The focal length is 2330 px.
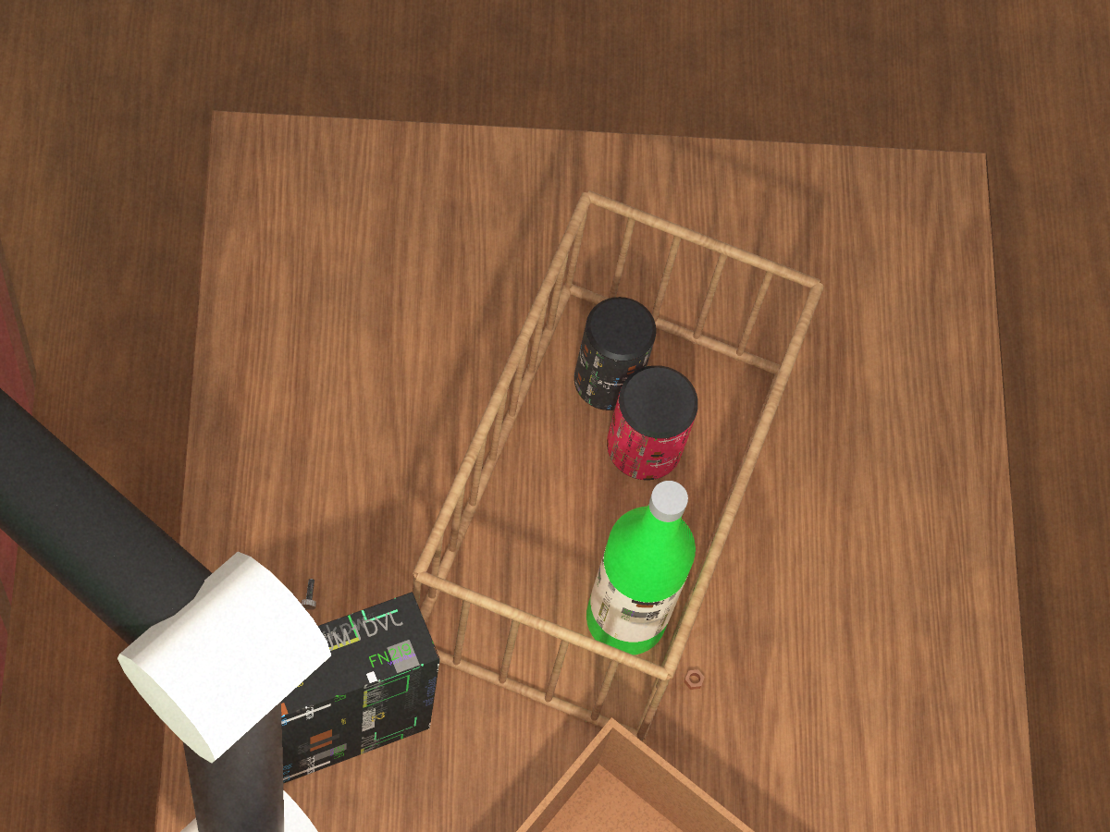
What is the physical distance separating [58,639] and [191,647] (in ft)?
5.04

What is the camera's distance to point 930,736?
7.093 ft

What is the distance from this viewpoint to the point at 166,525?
114.50 inches

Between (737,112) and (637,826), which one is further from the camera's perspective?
(737,112)

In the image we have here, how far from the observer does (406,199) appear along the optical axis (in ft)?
7.68

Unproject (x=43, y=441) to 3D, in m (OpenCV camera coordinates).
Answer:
(-0.318, 0.016, 1.451)

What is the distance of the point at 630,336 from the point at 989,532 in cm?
40.5

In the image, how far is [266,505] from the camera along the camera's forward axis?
219.5 cm

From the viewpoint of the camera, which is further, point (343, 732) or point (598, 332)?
point (598, 332)

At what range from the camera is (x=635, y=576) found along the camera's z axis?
199.2 cm

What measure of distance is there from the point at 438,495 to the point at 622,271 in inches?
10.92

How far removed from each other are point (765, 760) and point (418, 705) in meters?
0.33

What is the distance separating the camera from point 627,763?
2.06m

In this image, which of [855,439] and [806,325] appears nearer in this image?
[806,325]

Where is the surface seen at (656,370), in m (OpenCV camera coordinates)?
(0.094, -0.043, 2.166)

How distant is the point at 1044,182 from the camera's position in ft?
10.58

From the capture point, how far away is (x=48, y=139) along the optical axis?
3113mm
